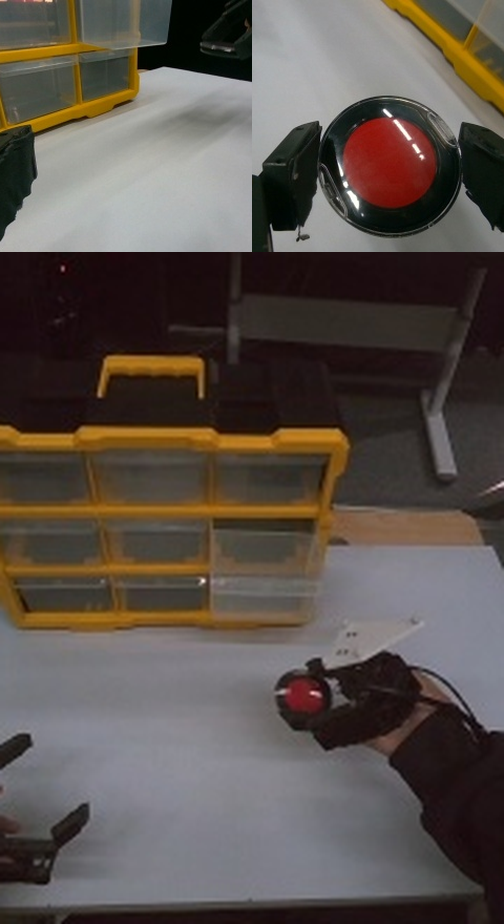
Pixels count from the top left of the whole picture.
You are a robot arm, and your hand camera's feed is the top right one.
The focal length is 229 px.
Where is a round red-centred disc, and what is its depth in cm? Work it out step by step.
Pixel: (388, 163)
Edges: (343, 163), (436, 163)
Size in pixels = 436 - 343 = 93 px
Actual size ≈ 3.2 cm
Distance = focal length · actual size / size in pixels = 229 · 3.2 / 93 = 7.9 cm
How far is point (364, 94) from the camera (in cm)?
26.3
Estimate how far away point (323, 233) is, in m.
0.19
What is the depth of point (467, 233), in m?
0.19
